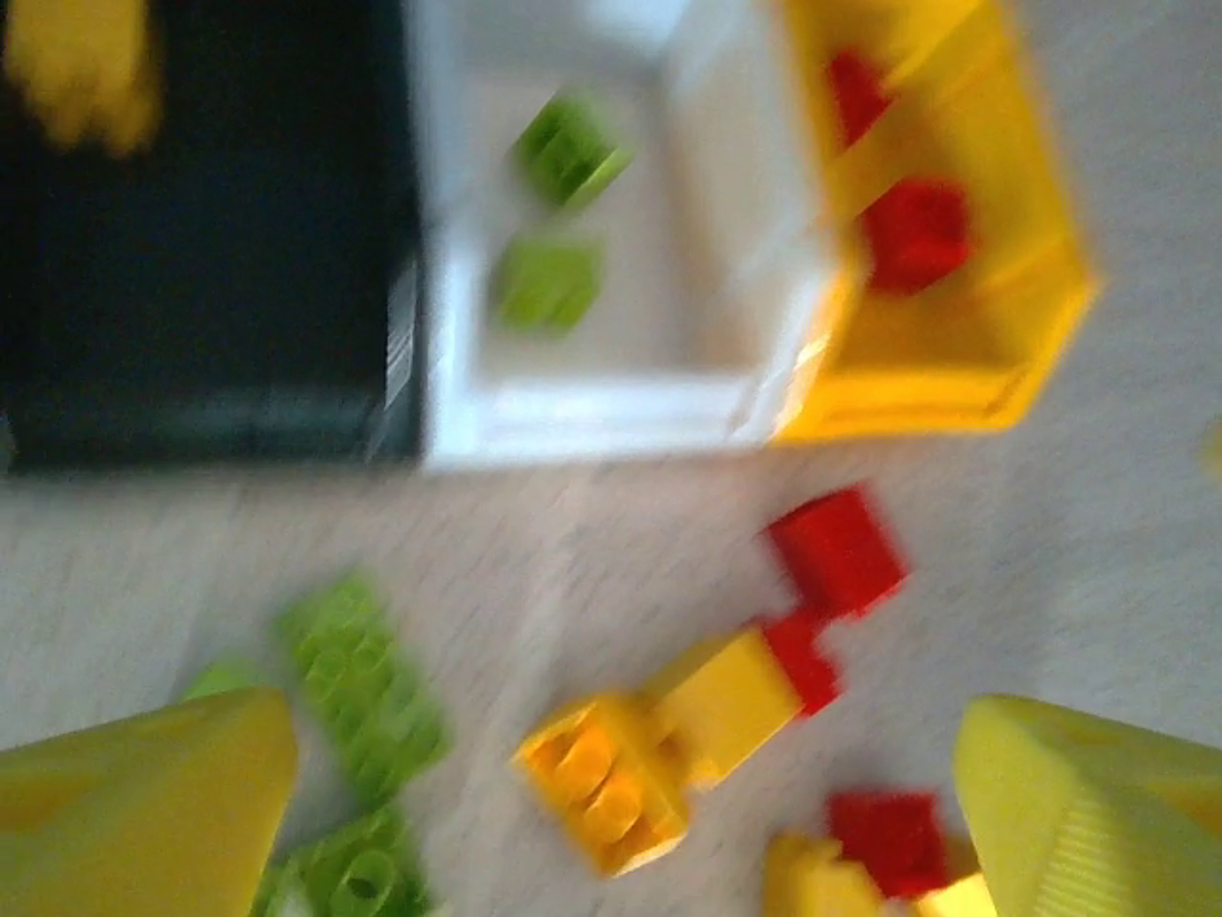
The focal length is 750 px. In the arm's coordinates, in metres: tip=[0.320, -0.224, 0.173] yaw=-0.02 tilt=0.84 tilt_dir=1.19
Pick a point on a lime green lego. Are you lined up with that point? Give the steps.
Lime green lego: at (371, 698)
Going straight down, the gripper lands at: (439, 702)
Error right in the image: about -0.021 m
Error up in the image: about 0.002 m
Image right, in the arm's axes = (cos(yaw), sin(yaw)) = (cos(-0.02), sin(-0.02)) = (1.000, -0.020)
Image up, in the arm's axes = (-sin(yaw), cos(yaw)) = (0.020, 1.000)
Move = error right * image right + error up * image up = -0.021 * (1.000, -0.020) + 0.002 * (0.020, 1.000) = (-0.021, 0.002) m
New position = tip + move = (0.320, -0.224) + (-0.021, 0.002) = (0.299, -0.222) m
Distance to move = sqrt((-0.021)^2 + 0.002^2) = 0.021 m
Lined up (within 0.02 m)? 0.021 >= 0.02, so no
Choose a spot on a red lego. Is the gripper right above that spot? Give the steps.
Red lego: at (842, 562)
Going straight down, the gripper lands at: (439, 702)
Error right in the image: about 0.132 m
Error up in the image: about 0.048 m
Image right, in the arm's axes = (cos(yaw), sin(yaw)) = (cos(-0.02), sin(-0.02)) = (1.000, -0.020)
Image up, in the arm's axes = (-sin(yaw), cos(yaw)) = (0.020, 1.000)
Move = error right * image right + error up * image up = 0.132 * (1.000, -0.020) + 0.048 * (0.020, 1.000) = (0.133, 0.045) m
New position = tip + move = (0.320, -0.224) + (0.133, 0.045) = (0.453, -0.179) m
Distance to move = sqrt(0.133^2 + 0.045^2) = 0.140 m
Lined up (within 0.02 m)? 0.140 >= 0.02, so no
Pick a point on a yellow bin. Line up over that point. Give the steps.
Yellow bin: at (978, 383)
Going straight down, the gripper lands at: (439, 702)
Error right in the image: about 0.193 m
Error up in the image: about 0.120 m
Image right, in the arm's axes = (cos(yaw), sin(yaw)) = (cos(-0.02), sin(-0.02)) = (1.000, -0.020)
Image up, in the arm's axes = (-sin(yaw), cos(yaw)) = (0.020, 1.000)
Move = error right * image right + error up * image up = 0.193 * (1.000, -0.020) + 0.120 * (0.020, 1.000) = (0.195, 0.116) m
New position = tip + move = (0.320, -0.224) + (0.195, 0.116) = (0.515, -0.108) m
Distance to move = sqrt(0.195^2 + 0.116^2) = 0.227 m
Lined up before the move (within 0.02 m)? 0.227 >= 0.02, so no
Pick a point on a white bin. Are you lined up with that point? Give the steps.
White bin: at (715, 234)
Going straight down, the gripper lands at: (439, 702)
Error right in the image: about 0.085 m
Error up in the image: about 0.168 m
Image right, in the arm's axes = (cos(yaw), sin(yaw)) = (cos(-0.02), sin(-0.02)) = (1.000, -0.020)
Image up, in the arm's axes = (-sin(yaw), cos(yaw)) = (0.020, 1.000)
Move = error right * image right + error up * image up = 0.085 * (1.000, -0.020) + 0.168 * (0.020, 1.000) = (0.088, 0.166) m
New position = tip + move = (0.320, -0.224) + (0.088, 0.166) = (0.408, -0.058) m
Distance to move = sqrt(0.088^2 + 0.166^2) = 0.188 m
Lined up (within 0.02 m)? 0.188 >= 0.02, so no
